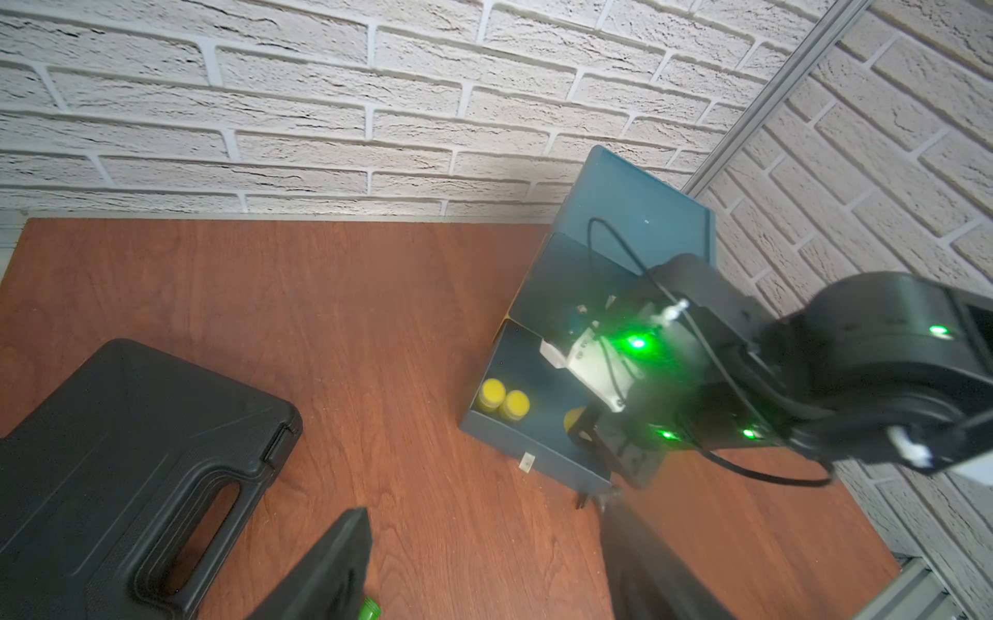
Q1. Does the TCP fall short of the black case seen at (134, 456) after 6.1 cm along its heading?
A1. Yes

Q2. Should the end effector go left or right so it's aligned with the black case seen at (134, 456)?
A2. left

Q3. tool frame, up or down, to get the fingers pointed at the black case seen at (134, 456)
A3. Down

